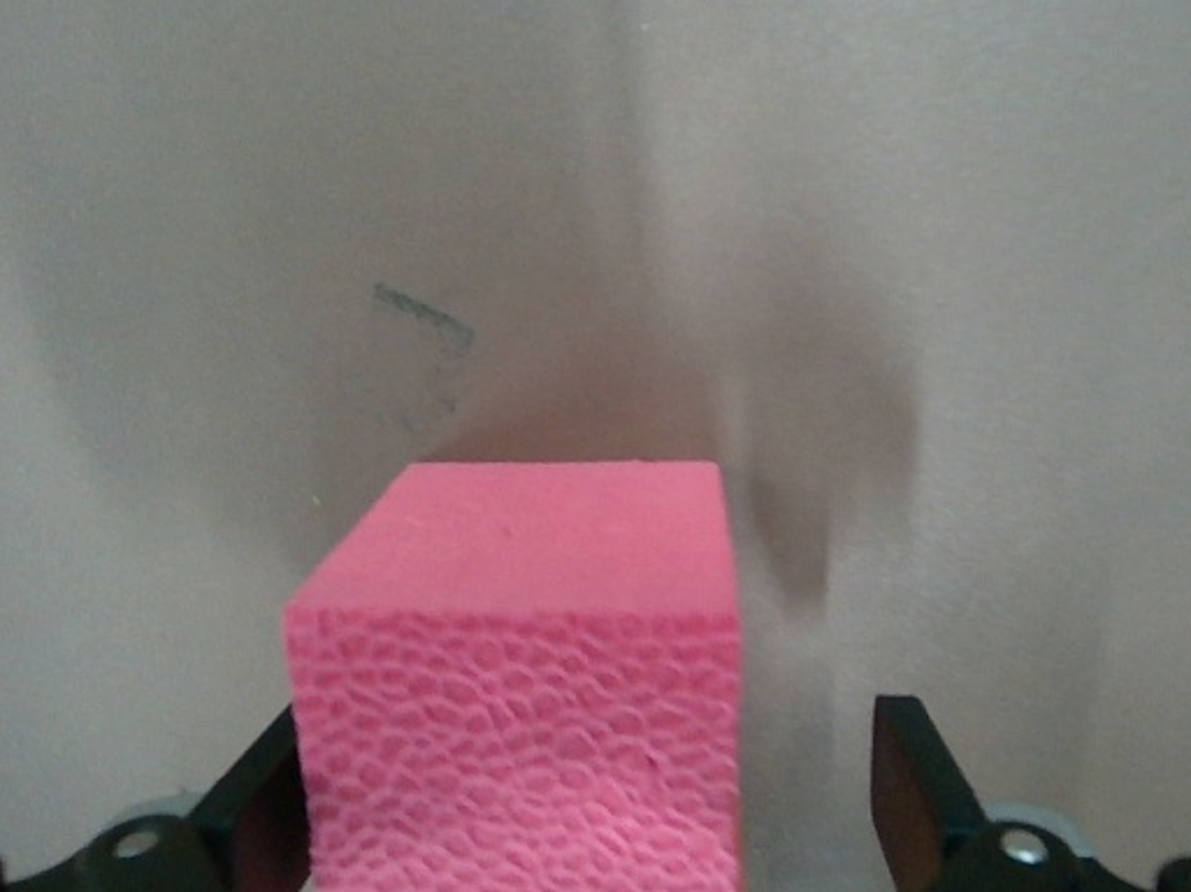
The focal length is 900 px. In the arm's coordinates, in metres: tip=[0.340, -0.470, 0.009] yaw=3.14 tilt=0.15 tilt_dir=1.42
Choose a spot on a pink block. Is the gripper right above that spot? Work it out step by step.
Pink block: at (516, 639)
Where the gripper would land: (610, 747)
Error right in the picture ≈ -0.007 m
Error up in the picture ≈ 0.043 m
Picture right, in the arm's axes = (cos(yaw), sin(yaw)) = (cos(3.14), sin(3.14)) = (-1.000, 0.002)
Picture up, in the arm's axes = (-sin(yaw), cos(yaw)) = (-0.002, -1.000)
Move = error right × picture right + error up × picture up = -0.007 × (-1.000, 0.002) + 0.043 × (-0.002, -1.000) = (0.007, -0.043) m
Target = tip + move = (0.340, -0.470) + (0.007, -0.043) = (0.347, -0.513) m
Length of the move = √(0.007² + (-0.043)²) = 0.044 m
Lined up (within 0.02 m)? 0.044 ≥ 0.02, so no
